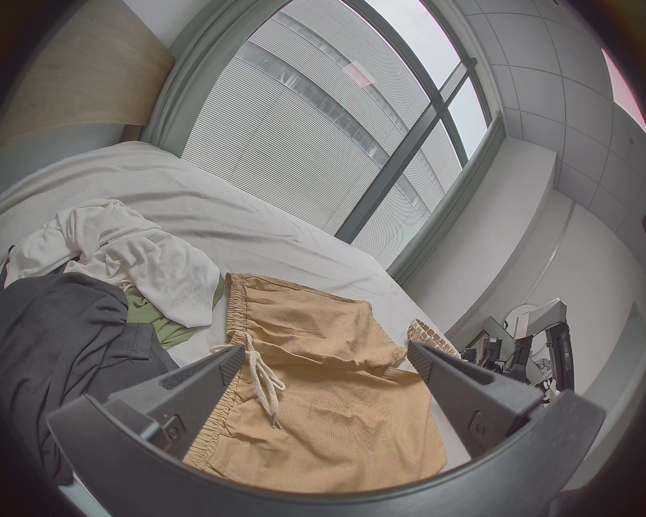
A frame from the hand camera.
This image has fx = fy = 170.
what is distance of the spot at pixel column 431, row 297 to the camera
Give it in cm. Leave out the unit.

176.7

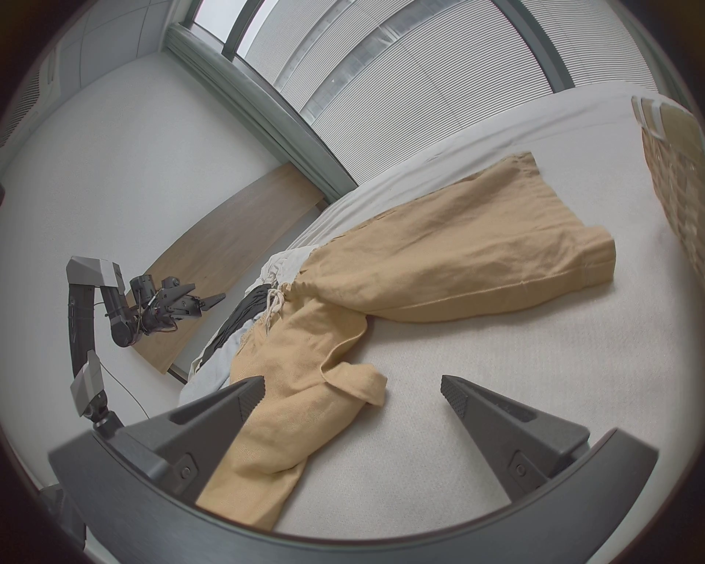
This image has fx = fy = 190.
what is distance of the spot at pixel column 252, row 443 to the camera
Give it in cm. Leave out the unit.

11.0

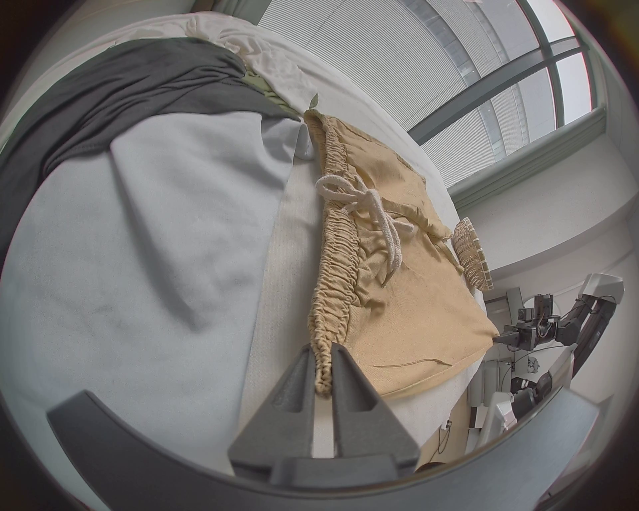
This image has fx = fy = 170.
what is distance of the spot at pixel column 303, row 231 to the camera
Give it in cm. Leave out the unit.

15.1

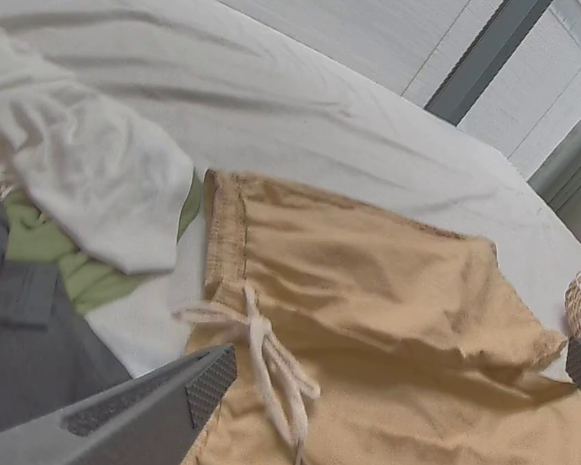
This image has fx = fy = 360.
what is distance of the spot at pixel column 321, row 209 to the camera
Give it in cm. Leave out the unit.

40.7

